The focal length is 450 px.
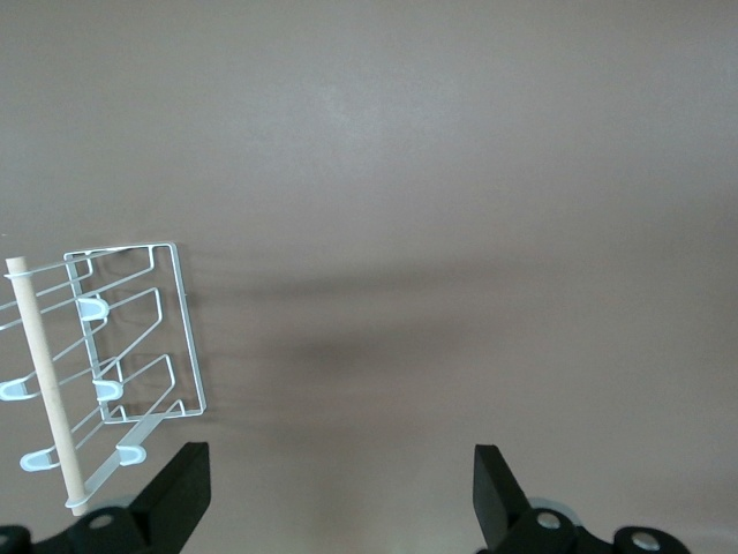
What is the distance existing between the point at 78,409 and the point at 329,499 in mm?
357

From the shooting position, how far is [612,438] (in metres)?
0.611

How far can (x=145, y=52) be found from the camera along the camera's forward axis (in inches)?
19.29

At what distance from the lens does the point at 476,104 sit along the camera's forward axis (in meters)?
0.509

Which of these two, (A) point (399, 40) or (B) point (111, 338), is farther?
(B) point (111, 338)

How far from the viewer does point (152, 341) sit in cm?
56.6

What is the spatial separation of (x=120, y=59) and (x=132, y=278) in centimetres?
24.9

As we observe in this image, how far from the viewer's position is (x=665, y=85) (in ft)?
1.668

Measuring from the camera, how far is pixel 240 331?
56.6 cm

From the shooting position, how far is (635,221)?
0.543 m

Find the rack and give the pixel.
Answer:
(133,335)

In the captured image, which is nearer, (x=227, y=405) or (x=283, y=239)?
(x=283, y=239)

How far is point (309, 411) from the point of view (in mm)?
592

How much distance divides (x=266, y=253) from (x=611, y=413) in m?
0.505

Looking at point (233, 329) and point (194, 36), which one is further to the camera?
point (233, 329)

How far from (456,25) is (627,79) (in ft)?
0.678

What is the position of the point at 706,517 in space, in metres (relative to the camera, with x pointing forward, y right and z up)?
(0.644, 0.483, -0.341)

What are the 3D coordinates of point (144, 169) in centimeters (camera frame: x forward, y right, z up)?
(51.8, -26.6, 13.2)
